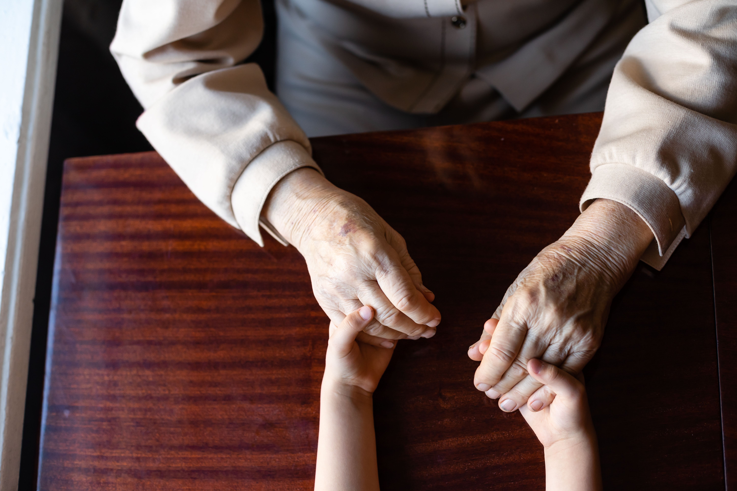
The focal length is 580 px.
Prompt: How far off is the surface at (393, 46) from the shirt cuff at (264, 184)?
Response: Approx. 10.3 inches.

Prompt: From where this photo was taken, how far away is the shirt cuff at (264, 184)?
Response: Approx. 21.4 inches.

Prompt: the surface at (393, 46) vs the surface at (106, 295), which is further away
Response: The surface at (393, 46).

